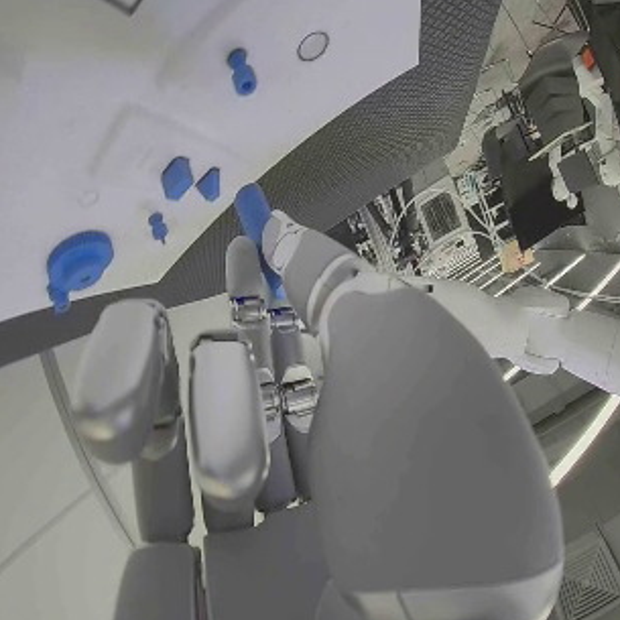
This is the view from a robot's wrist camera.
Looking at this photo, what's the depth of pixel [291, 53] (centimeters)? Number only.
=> 15.4
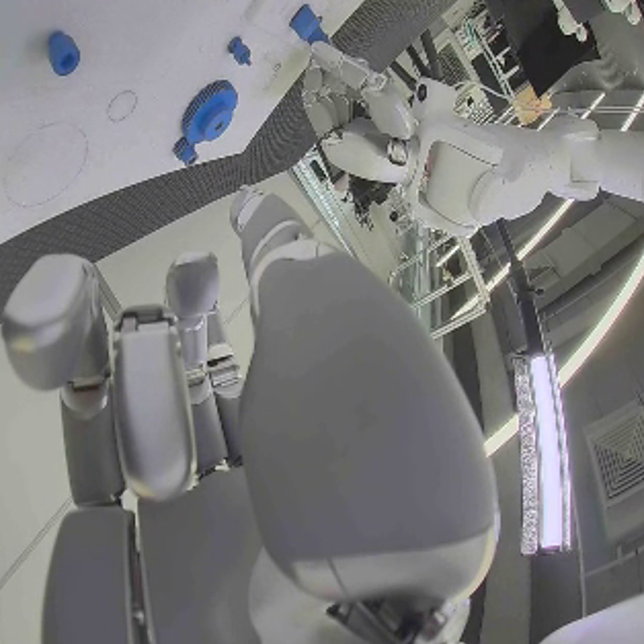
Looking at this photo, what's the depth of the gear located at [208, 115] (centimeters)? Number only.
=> 20.8
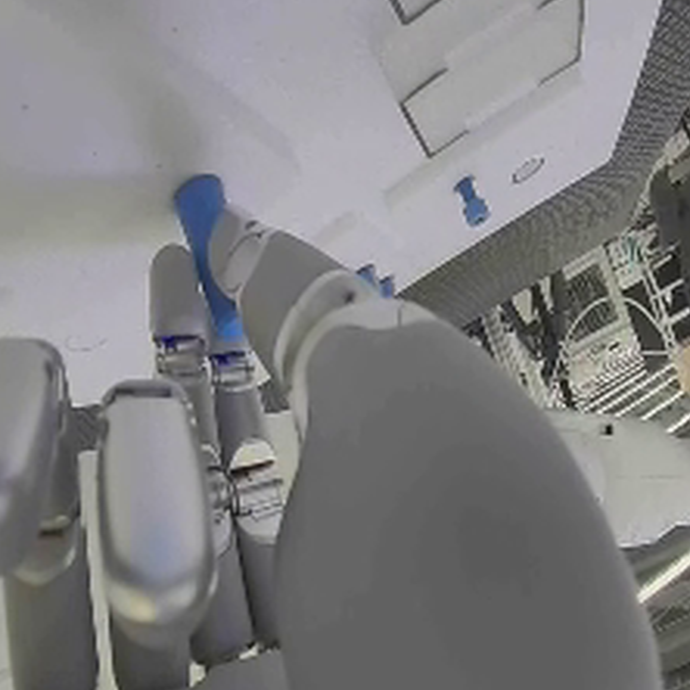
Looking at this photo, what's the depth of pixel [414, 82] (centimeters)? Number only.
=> 12.6
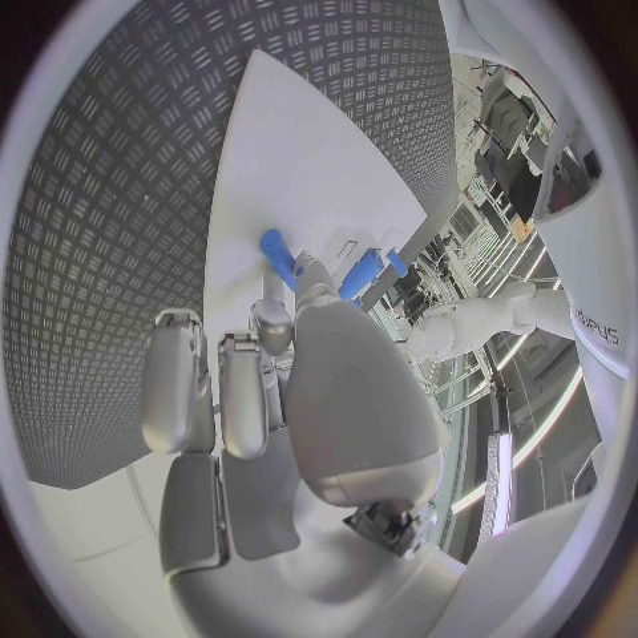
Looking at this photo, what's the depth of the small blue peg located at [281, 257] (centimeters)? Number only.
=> 11.4
